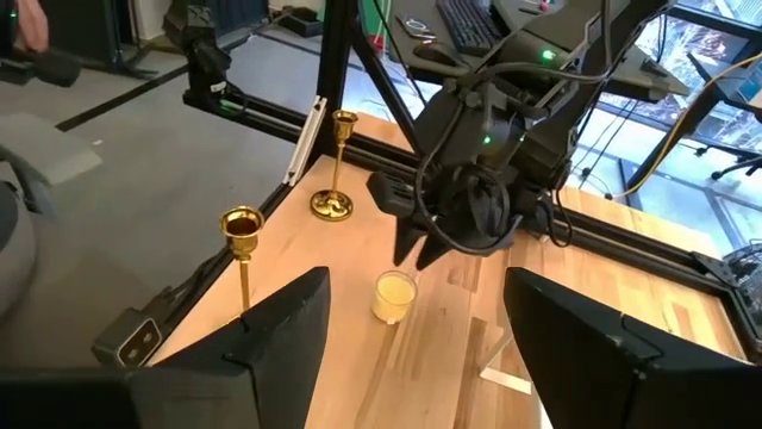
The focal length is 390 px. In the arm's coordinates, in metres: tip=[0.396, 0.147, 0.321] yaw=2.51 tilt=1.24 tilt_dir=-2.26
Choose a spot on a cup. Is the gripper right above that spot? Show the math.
Cup: pixel (395, 287)
Where the gripper would land: below the picture
Gap right in the picture ≈ 0.049 m
Gap up in the picture ≈ 0.233 m
Picture right, in the arm's axes = (cos(yaw), sin(yaw)) = (cos(2.51), sin(2.51)) = (-0.807, 0.590)
Picture up, in the arm's axes = (-sin(yaw), cos(yaw)) = (-0.590, -0.807)
Move = gap right × picture right + gap up × picture up = 0.049 × (-0.807, 0.590) + 0.233 × (-0.590, -0.807) = (-0.177, -0.159) m
Goal = tip + move = (0.396, 0.147) + (-0.177, -0.159) = (0.219, -0.012) m
Length of the move = √((-0.177)² + (-0.159)²) = 0.238 m
Lined up (within 0.02 m)? 0.238 ≥ 0.02, so no
